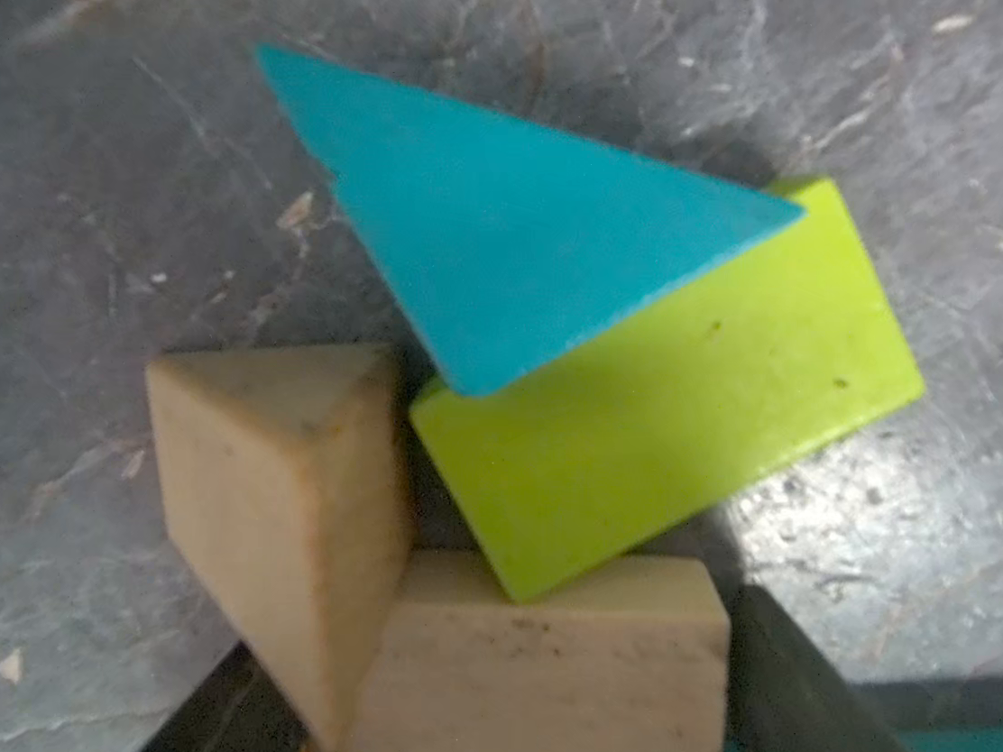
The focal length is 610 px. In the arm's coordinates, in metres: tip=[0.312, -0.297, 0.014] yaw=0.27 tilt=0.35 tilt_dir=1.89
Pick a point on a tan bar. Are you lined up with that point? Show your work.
Tan bar: at (540, 696)
Spot straight below the gripper: (515, 634)
Gap right in the image ≈ 0.004 m
Gap up in the image ≈ 0.000 m
Image right, in the arm's axes = (cos(yaw), sin(yaw)) = (cos(0.27), sin(0.27)) = (0.964, 0.267)
Image up, in the arm's axes = (-sin(yaw), cos(yaw)) = (-0.267, 0.964)
Move = gap right × image right + gap up × image up = 0.004 × (0.964, 0.267) + 0.000 × (-0.267, 0.964) = (0.004, 0.001) m
Target = tip + move = (0.312, -0.297) + (0.004, 0.001) = (0.316, -0.296) m
Distance to move = √(0.004² + 0.001²) = 0.004 m
Lined up (within 0.02 m)? 0.004 < 0.02, so yes
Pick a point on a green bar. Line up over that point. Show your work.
Green bar: at (672, 414)
Spot straight below the gripper: (515, 634)
Gap right in the image ≈ 0.021 m
Gap up in the image ≈ 0.038 m
Image right, in the arm's axes = (cos(yaw), sin(yaw)) = (cos(0.27), sin(0.27)) = (0.964, 0.267)
Image up, in the arm's axes = (-sin(yaw), cos(yaw)) = (-0.267, 0.964)
Move = gap right × image right + gap up × image up = 0.021 × (0.964, 0.267) + 0.038 × (-0.267, 0.964) = (0.010, 0.042) m
Target = tip + move = (0.312, -0.297) + (0.010, 0.042) = (0.322, -0.255) m
Distance to move = √(0.010² + 0.042²) = 0.043 m
Lined up before moving (within 0.02 m)? 0.043 ≥ 0.02, so no
